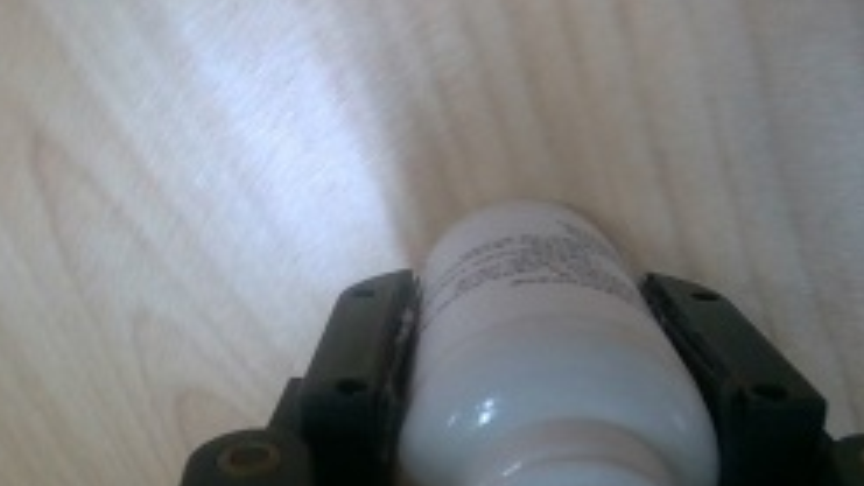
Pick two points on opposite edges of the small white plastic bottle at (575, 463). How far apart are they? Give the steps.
Real size ≈ 3.0 cm
Edges: (400, 463), (715, 463)
Apparent size = 715 - 400 = 315 px
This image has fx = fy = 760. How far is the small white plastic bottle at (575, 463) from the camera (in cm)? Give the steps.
Depth = focal length * real size / apparent size = 760 * 3.0 / 315 = 7.2 cm
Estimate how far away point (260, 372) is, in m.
0.128
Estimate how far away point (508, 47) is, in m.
0.105
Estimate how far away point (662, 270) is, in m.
0.116
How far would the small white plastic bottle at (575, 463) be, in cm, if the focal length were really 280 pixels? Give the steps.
Depth = focal length * real size / apparent size = 280 * 3.0 / 315 = 2.7 cm
